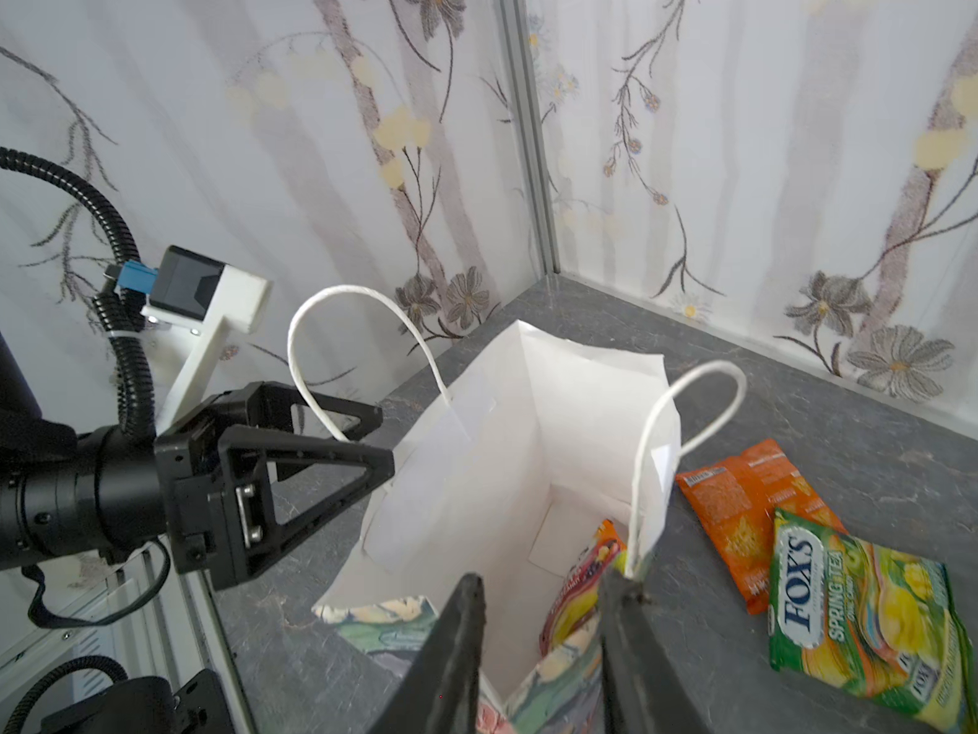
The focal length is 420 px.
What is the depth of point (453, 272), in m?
0.754
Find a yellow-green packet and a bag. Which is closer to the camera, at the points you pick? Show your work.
Yellow-green packet: at (866, 628), depth ≈ 34.8 cm
Bag: at (541, 447), depth ≈ 41.7 cm
Compare the depths: 34.8 < 41.7
Closer to the camera: yellow-green packet
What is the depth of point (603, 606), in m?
0.081
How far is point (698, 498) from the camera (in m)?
0.460
